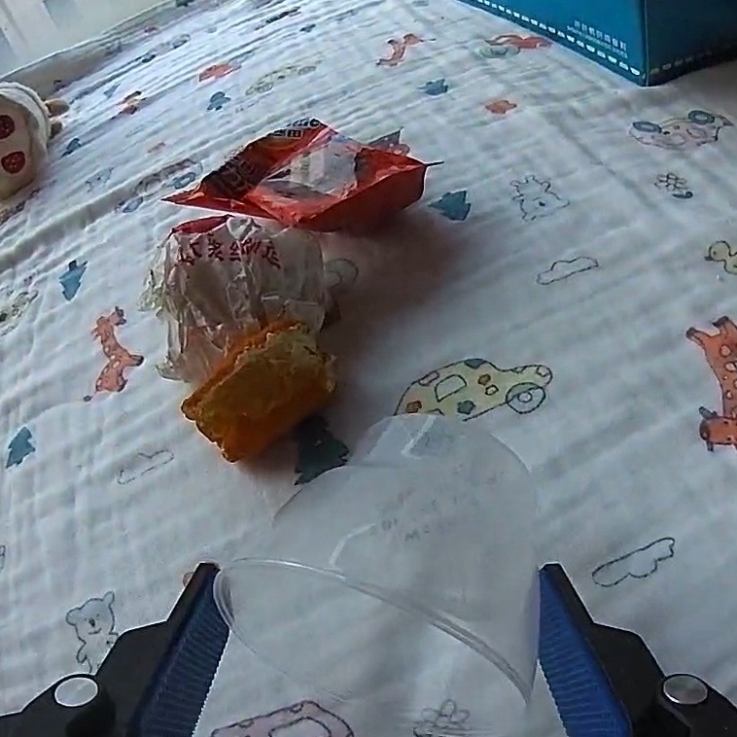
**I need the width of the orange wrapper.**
42 millimeters

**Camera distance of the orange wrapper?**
164 millimeters

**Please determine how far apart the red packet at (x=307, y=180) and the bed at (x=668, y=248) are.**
131 millimeters

